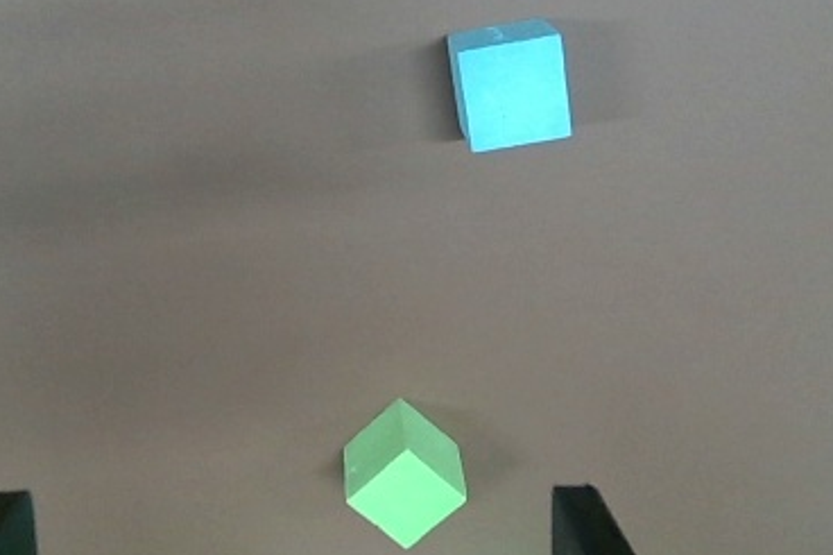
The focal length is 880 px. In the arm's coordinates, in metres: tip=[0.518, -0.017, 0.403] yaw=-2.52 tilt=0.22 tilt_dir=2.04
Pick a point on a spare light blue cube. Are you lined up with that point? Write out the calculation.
Spare light blue cube: at (510, 84)
Going straight down, the gripper lands at: (351, 55)
Gap right in the picture ≈ 0.091 m
Gap up in the picture ≈ -0.005 m
Picture right, in the arm's axes = (cos(yaw), sin(yaw)) = (cos(-2.52), sin(-2.52)) = (-0.813, -0.582)
Picture up, in the arm's axes = (-sin(yaw), cos(yaw)) = (0.582, -0.813)
Move = gap right × picture right + gap up × picture up = 0.091 × (-0.813, -0.582) + (-0.005) × (0.582, -0.813) = (-0.077, -0.049) m
Target = tip + move = (0.518, -0.017) + (-0.077, -0.049) = (0.441, -0.066) m
Length of the move = √((-0.077)² + (-0.049)²) = 0.091 m
Lined up (within 0.02 m)? 0.091 ≥ 0.02, so no
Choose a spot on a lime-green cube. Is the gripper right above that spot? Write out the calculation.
Lime-green cube: at (404, 472)
Going straight down, the gripper lands at: (351, 55)
Gap right in the picture ≈ 0.035 m
Gap up in the picture ≈ -0.270 m
Picture right, in the arm's axes = (cos(yaw), sin(yaw)) = (cos(-2.52), sin(-2.52)) = (-0.813, -0.582)
Picture up, in the arm's axes = (-sin(yaw), cos(yaw)) = (0.582, -0.813)
Move = gap right × picture right + gap up × picture up = 0.035 × (-0.813, -0.582) + (-0.270) × (0.582, -0.813) = (-0.186, 0.199) m
Target = tip + move = (0.518, -0.017) + (-0.186, 0.199) = (0.332, 0.182) m
Length of the move = √((-0.186)² + 0.199²) = 0.272 m
Lined up (within 0.02 m)? 0.272 ≥ 0.02, so no
